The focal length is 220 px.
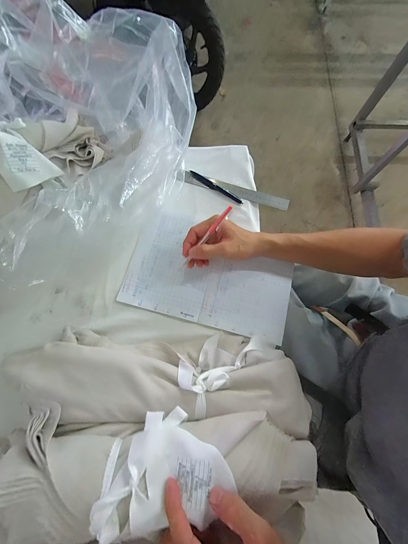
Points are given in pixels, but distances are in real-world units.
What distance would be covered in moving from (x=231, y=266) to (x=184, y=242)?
0.103m

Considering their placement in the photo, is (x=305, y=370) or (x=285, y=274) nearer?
(x=305, y=370)

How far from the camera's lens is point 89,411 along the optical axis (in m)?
0.278

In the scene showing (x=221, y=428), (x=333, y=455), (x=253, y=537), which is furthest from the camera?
(x=333, y=455)

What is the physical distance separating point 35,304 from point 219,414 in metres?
0.376

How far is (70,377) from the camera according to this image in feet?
0.980

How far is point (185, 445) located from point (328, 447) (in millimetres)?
268

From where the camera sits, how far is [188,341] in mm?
372

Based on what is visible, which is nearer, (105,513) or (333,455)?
(105,513)

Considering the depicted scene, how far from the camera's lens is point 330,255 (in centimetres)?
38.1

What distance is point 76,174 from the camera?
15.65 inches

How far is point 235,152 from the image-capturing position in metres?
0.502

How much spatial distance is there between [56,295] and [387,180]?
5.415 ft

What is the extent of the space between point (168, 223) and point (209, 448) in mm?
365

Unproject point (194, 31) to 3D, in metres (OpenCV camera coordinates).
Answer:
(-0.052, -1.222, 1.147)

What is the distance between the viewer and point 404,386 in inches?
11.69

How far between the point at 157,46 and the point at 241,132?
1270 mm

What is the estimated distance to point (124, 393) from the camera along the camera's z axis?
0.933 ft

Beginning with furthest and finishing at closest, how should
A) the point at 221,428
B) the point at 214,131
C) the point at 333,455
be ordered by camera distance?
the point at 214,131, the point at 333,455, the point at 221,428

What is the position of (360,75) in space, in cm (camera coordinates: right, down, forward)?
(105.6, -132.2, 152.0)

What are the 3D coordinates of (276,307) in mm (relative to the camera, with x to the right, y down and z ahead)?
(133, 67, 399)

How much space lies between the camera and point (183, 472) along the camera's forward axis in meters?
0.217

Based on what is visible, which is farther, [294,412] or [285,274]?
[285,274]
